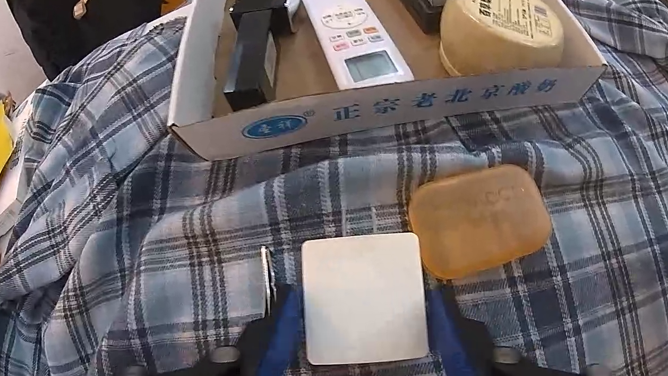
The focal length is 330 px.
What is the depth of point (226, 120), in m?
0.133
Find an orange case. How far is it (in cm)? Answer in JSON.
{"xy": [480, 217], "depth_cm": 13.0}
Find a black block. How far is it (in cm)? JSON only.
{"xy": [251, 60], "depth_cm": 14.8}
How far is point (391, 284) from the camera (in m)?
0.114
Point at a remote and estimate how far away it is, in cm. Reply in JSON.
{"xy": [352, 28], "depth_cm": 17.7}
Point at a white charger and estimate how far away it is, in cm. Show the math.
Location: (362, 298)
Edge pixels: (358, 235), (368, 363)
Size in the image = sqrt((368 - 358)^2 + (363 - 235)^2) = 128 px
Actual size ≈ 4.7 cm
Distance from the camera = focal length * actual size / size in the image = 330 * 4.7 / 128 = 12.1 cm
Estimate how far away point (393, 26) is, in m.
0.198
